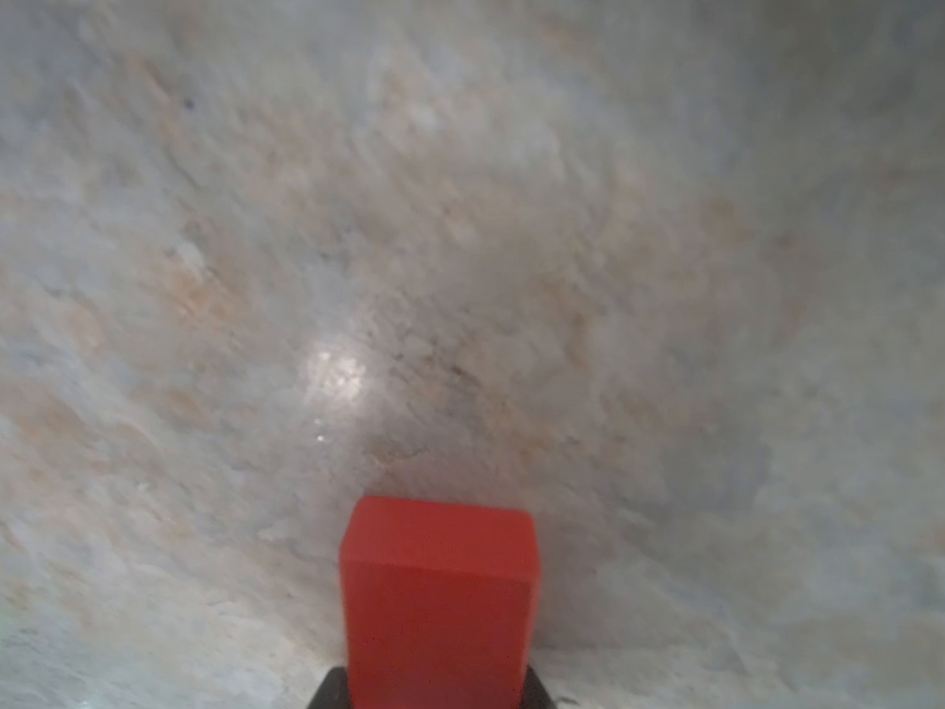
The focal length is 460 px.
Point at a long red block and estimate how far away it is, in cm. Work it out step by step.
Pixel: (437, 564)
Edges: (347, 644), (526, 663)
Apparent span = √((526 − 347)² + (663 − 644)²) = 180 px
Physical span ≈ 2.8 cm
Distance from the camera = focal length × physical span ÷ apparent span = 460 × 2.8 ÷ 180 = 7.2 cm
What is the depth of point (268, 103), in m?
0.059
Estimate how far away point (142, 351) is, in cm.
7.7
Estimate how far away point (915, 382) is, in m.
0.062
